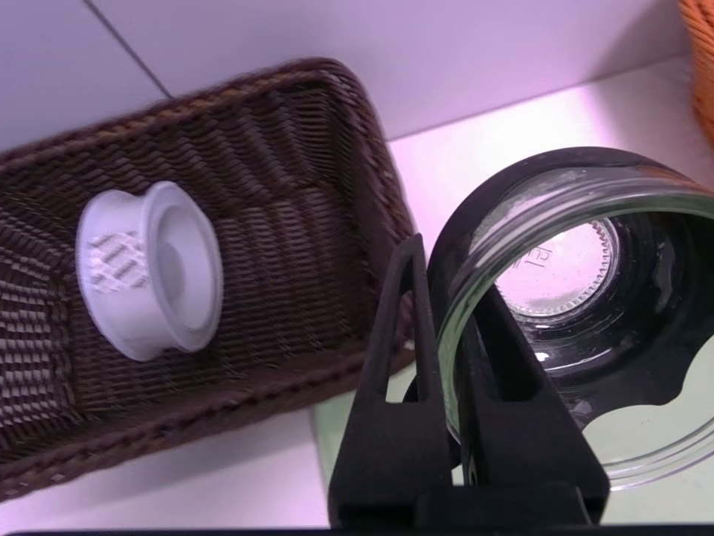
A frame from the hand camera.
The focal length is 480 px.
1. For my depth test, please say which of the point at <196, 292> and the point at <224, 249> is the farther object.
The point at <224, 249>
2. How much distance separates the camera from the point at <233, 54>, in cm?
29 cm
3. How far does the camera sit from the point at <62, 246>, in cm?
38 cm
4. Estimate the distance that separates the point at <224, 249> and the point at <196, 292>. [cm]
6 cm
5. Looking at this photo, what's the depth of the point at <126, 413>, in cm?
34 cm
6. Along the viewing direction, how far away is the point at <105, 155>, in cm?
32 cm
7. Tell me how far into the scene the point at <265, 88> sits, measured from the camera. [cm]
30 cm
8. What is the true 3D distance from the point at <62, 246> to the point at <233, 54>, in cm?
20 cm
